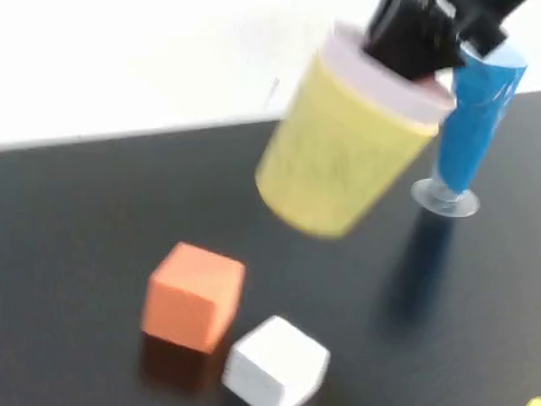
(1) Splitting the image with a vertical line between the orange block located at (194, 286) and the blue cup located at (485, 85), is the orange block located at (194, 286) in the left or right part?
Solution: left
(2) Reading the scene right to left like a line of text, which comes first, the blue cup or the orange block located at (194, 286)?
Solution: the blue cup
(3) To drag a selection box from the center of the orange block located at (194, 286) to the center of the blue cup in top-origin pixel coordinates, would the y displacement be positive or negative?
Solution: negative
